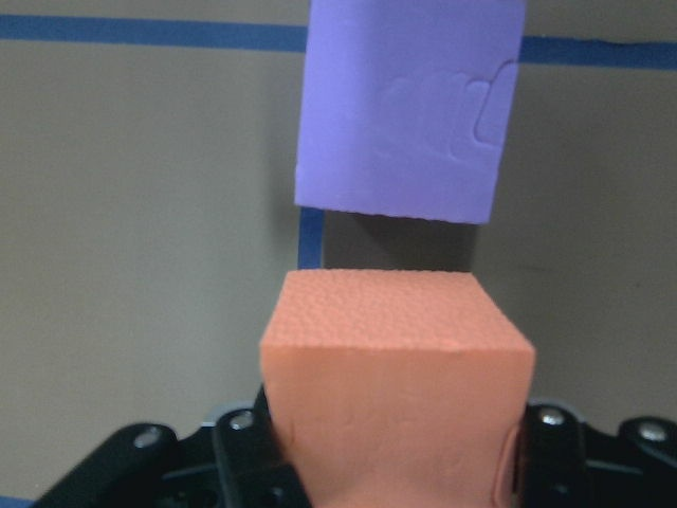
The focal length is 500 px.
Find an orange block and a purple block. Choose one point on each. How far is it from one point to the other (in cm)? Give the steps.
Orange block: at (397, 381), depth ≈ 10.3 cm
Purple block: at (406, 106), depth ≈ 13.3 cm
Offset across the image ≈ 6.6 cm
Depth offset = 13.3 - 10.3 = 3.0 cm
Distance = √(offset across the image² + depth offset²) = √(6.6² + 3.0²) = 7.2 cm
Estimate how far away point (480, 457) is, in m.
0.087
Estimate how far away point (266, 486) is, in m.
0.081
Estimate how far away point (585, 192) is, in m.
0.194
